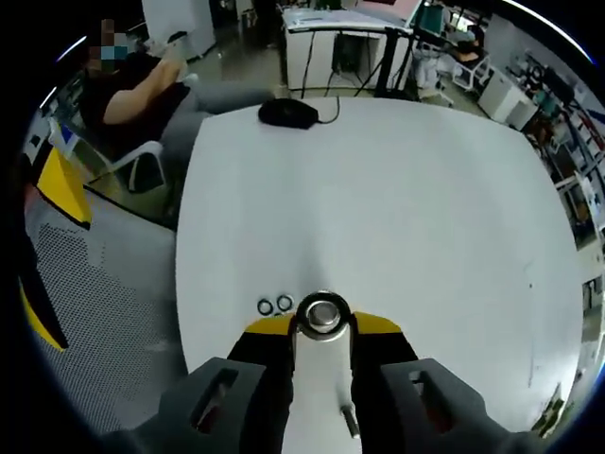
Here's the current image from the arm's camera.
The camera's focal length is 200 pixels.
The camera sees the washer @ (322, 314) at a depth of 12.4 cm.
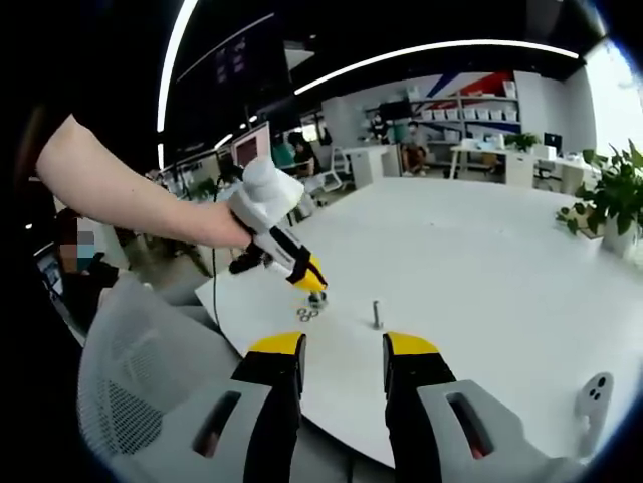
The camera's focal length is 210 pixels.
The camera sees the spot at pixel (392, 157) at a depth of 370.5 cm.
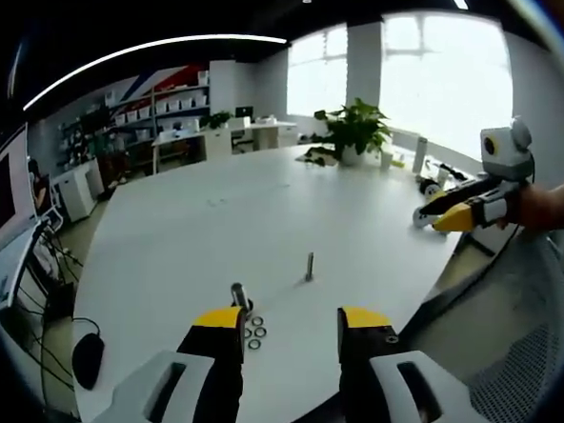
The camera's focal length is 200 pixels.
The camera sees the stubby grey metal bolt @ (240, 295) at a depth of 25.7 cm.
